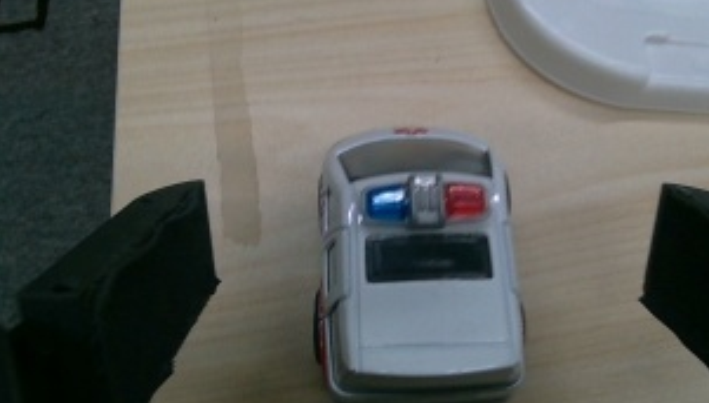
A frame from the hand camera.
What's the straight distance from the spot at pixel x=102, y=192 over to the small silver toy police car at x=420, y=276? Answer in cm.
Approximately 80.7 cm
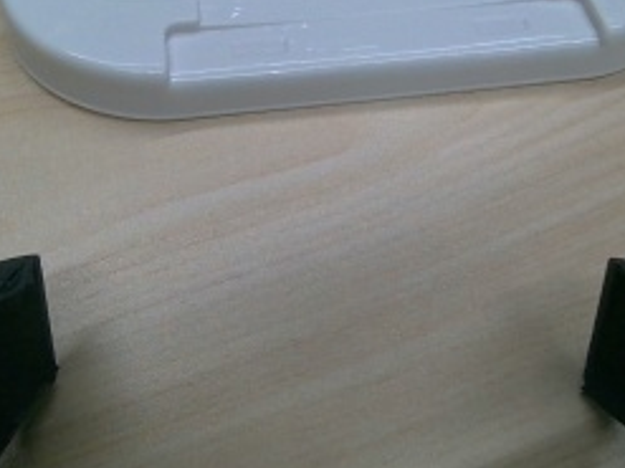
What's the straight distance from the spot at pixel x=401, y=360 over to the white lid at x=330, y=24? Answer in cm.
Approximately 7.3 cm
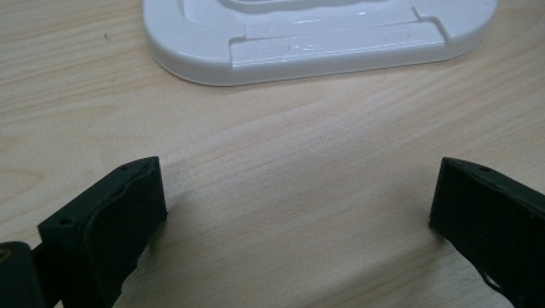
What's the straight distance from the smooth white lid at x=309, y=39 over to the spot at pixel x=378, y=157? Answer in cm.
Approximately 5.8 cm
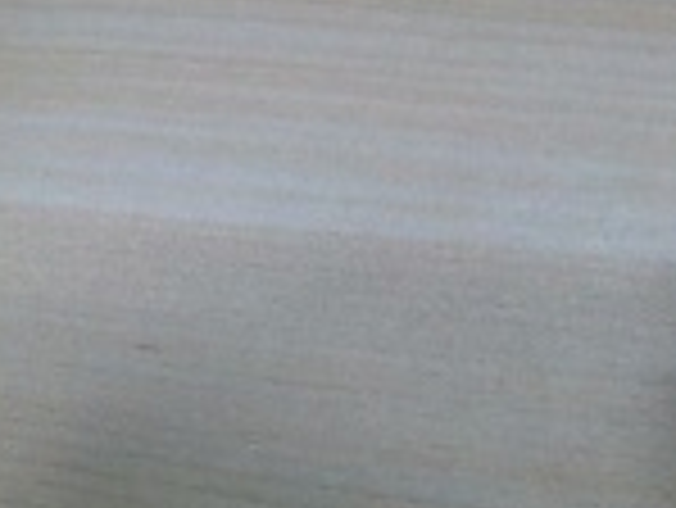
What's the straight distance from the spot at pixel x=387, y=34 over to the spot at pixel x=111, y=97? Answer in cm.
Approximately 4.0 cm
